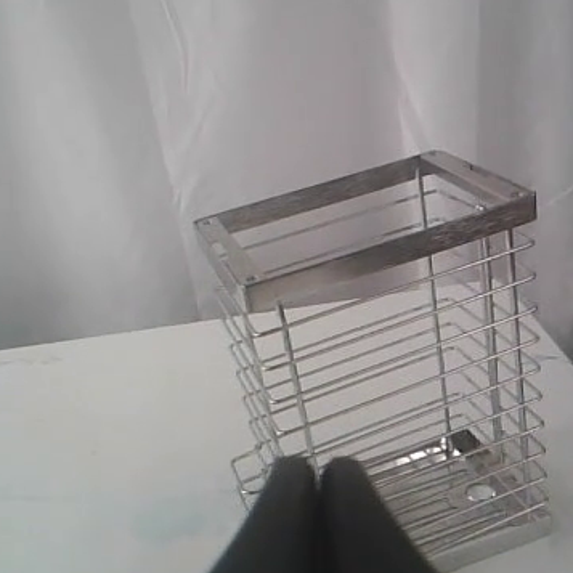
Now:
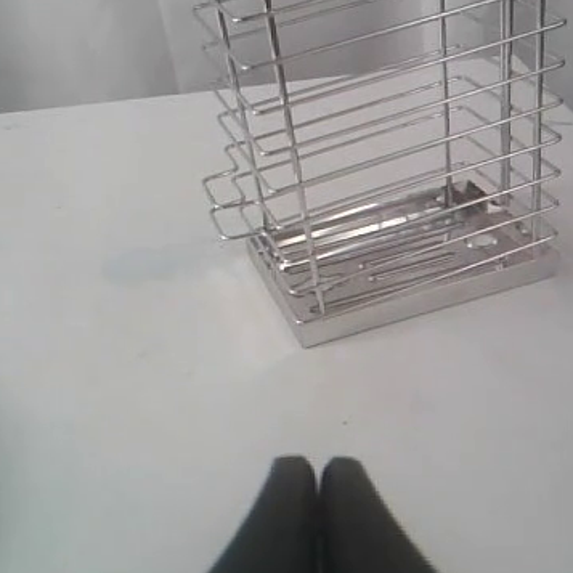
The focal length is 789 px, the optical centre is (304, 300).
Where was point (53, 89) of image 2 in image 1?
[84, 313]
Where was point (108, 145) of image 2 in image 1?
[135, 374]
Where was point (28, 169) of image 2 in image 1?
[62, 403]
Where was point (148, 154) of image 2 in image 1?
[172, 386]
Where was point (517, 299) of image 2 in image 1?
[516, 560]
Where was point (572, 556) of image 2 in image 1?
out of view
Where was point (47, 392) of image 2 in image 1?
out of view
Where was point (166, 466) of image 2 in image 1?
out of view
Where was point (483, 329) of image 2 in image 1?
out of view
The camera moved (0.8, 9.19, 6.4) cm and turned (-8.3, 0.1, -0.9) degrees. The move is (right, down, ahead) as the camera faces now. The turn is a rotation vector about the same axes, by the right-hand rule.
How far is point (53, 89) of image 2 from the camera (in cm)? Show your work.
Same point in image 1: (84, 313)
Lens distortion: small
With the camera's turn undone = (84, 313) rotated by (8.3, -0.1, 0.9) degrees = (81, 195)
Disparity in y = 195 − 89 = 106 px
Pixels from centre = 195 − 300 = -105 px
Depth = (focal length × move down − pixels from centre × move ahead) ÷ disparity = (789 × 9.19 − (-105) × 6.4) ÷ 106 = (7250.91 − (-672)) ÷ 106 = 7922.91 ÷ 106 = 74.7 cm
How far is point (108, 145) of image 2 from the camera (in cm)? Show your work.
Same point in image 1: (135, 374)
Lens distortion: small
With the camera's turn undone = (135, 374) rotated by (8.3, -0.1, 0.9) degrees = (134, 257)
Disparity in y = 257 − 145 = 112 px
Pixels from centre = 257 − 300 = -43 px
Depth = (focal length × move down − pixels from centre × move ahead) ÷ disparity = (789 × 9.19 − (-43) × 6.4) ÷ 112 = (7250.91 − (-275.2)) ÷ 112 = 7526.11 ÷ 112 = 67.2 cm
